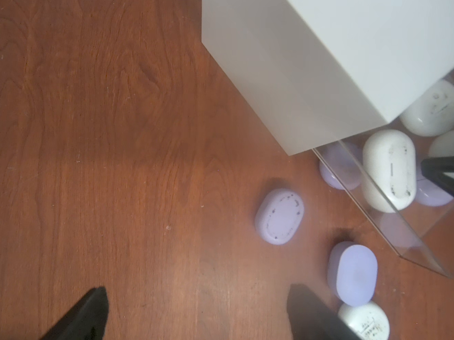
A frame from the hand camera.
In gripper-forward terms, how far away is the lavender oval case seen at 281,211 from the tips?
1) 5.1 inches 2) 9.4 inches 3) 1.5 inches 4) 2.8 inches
1
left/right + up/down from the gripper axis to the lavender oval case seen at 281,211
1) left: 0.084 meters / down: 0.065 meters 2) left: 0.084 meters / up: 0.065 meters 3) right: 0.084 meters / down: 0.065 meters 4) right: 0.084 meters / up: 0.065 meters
3
